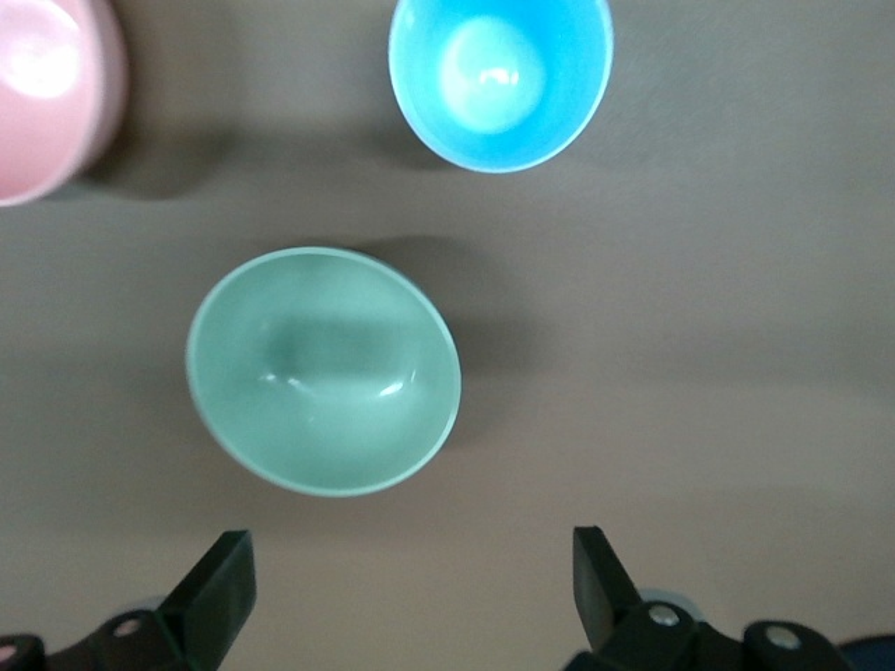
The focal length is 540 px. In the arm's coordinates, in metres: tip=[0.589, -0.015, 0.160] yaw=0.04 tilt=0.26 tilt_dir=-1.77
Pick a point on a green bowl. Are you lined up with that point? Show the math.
Green bowl: at (325, 364)
Spot straight below the gripper: (443, 357)
Error right in the image ≈ -0.073 m
Error up in the image ≈ -0.016 m
Image right, in the arm's axes = (cos(yaw), sin(yaw)) = (cos(0.04), sin(0.04)) = (0.999, 0.040)
Image up, in the arm's axes = (-sin(yaw), cos(yaw)) = (-0.040, 0.999)
Move = error right · image right + error up · image up = -0.073 · (0.999, 0.040) + (-0.016) · (-0.040, 0.999) = (-0.072, -0.019) m
Goal = tip + move = (0.589, -0.015) + (-0.072, -0.019) = (0.517, -0.034) m
Length of the move = √((-0.072)² + (-0.019)²) = 0.074 m
Lined up (within 0.02 m)? 0.074 ≥ 0.02, so no
